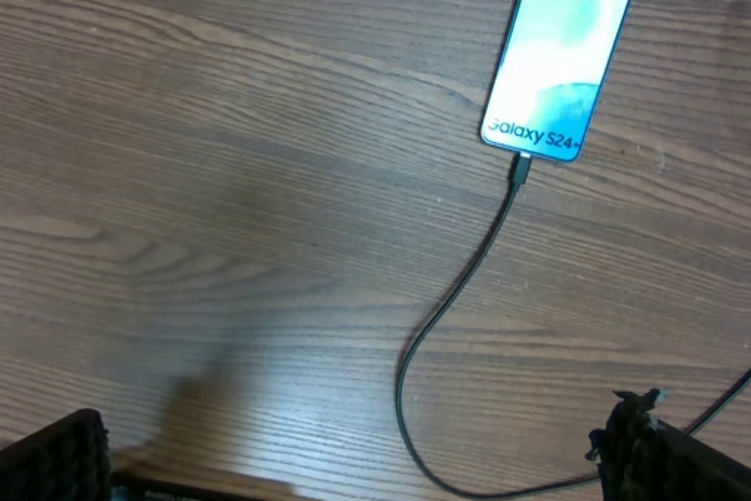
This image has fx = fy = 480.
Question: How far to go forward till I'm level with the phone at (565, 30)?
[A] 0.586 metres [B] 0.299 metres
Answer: [B] 0.299 metres

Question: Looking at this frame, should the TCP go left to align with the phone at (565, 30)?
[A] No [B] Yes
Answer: [A] No

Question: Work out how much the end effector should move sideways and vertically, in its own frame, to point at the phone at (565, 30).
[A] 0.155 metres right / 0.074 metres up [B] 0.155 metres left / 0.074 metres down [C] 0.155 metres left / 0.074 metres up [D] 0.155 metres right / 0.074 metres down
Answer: [A] 0.155 metres right / 0.074 metres up

